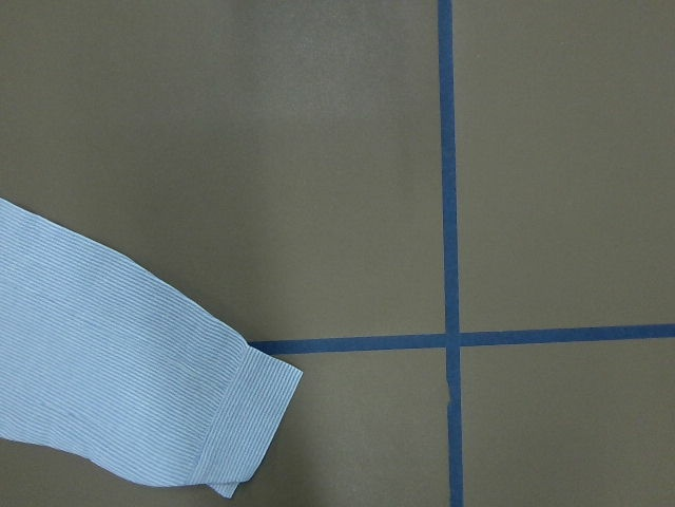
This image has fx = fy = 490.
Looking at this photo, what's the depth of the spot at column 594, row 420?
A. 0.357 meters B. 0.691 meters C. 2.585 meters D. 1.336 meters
A.

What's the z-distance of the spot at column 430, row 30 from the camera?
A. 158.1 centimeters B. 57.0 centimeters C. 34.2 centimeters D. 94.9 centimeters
C.

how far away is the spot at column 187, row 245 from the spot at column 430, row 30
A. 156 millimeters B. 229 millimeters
B.

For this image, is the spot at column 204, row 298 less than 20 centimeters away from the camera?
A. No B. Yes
A.

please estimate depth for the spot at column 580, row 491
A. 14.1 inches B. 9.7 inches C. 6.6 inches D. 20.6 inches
A.

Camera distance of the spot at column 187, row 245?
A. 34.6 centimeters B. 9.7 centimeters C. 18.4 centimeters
A.

